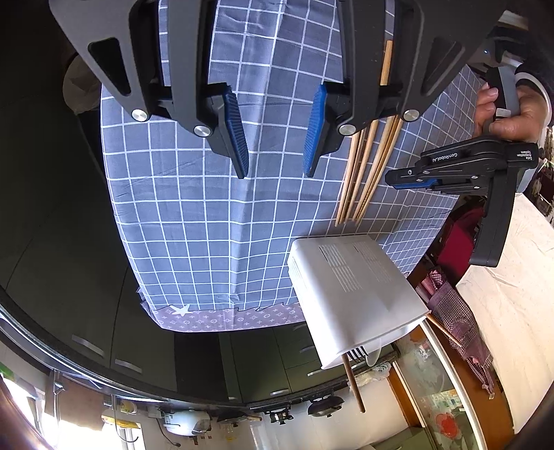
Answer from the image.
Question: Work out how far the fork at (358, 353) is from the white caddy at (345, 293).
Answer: 83mm

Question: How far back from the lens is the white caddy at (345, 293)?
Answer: 204mm

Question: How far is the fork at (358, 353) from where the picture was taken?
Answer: 201mm

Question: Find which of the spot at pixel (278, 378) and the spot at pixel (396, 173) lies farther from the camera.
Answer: the spot at pixel (278, 378)

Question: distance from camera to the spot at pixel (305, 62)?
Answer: 150mm

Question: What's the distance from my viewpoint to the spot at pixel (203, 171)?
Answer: 190mm

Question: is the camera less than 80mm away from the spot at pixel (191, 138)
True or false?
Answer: false

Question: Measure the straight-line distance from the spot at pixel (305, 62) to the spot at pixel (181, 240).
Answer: 227mm

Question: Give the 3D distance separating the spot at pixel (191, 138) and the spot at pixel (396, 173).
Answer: 216mm

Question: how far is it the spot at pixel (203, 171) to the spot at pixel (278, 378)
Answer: 1702mm

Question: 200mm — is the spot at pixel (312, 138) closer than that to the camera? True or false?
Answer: true

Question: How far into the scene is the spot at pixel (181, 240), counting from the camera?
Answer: 229mm

